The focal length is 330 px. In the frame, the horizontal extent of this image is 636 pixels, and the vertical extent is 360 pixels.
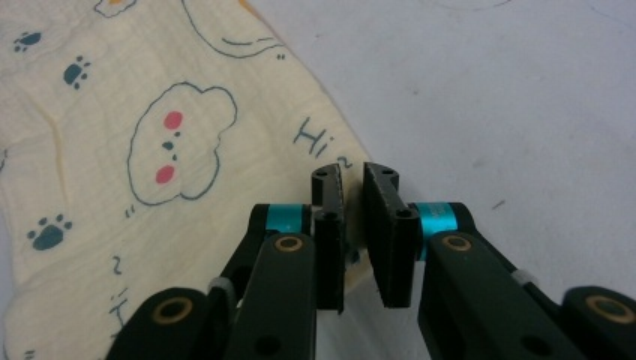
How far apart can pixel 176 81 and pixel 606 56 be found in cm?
16.6

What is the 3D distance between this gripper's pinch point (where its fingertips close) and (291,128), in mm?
35

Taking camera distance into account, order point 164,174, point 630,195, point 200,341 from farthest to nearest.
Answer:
point 164,174
point 630,195
point 200,341

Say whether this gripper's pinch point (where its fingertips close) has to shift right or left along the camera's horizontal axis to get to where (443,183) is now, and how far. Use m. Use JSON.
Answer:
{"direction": "right", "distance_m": 0.033}

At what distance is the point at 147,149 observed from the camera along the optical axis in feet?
0.457

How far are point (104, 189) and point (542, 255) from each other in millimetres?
164

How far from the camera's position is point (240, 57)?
14.2 cm

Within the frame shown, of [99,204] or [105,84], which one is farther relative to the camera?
[105,84]

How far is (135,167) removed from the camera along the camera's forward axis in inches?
5.43

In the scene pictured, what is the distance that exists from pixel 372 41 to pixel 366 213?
0.255 ft

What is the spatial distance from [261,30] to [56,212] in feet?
0.393

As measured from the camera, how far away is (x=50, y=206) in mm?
142

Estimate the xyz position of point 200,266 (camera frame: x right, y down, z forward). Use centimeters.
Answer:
(-3.6, 2.7, 9.9)

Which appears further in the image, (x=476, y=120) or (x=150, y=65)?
(x=150, y=65)

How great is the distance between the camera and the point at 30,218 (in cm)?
14.2

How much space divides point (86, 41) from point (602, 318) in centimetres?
22.6

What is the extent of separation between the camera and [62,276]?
0.422 ft

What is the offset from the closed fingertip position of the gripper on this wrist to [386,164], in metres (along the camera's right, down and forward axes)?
(0.015, -0.012, 0.002)

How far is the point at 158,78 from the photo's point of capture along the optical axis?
150mm

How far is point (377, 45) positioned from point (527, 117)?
0.201ft

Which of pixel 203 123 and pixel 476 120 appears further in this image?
pixel 203 123

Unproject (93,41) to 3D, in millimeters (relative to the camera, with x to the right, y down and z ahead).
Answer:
(-117, -72, 169)

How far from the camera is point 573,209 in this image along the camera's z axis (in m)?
0.098

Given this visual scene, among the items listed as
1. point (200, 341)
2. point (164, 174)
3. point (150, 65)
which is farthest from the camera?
point (150, 65)

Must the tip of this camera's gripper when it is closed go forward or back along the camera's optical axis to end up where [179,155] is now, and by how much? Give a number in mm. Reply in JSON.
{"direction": "forward", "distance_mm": 22}

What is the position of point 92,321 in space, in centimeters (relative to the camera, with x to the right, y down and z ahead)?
(-8.3, 5.3, 11.9)

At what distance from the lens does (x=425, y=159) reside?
0.112m
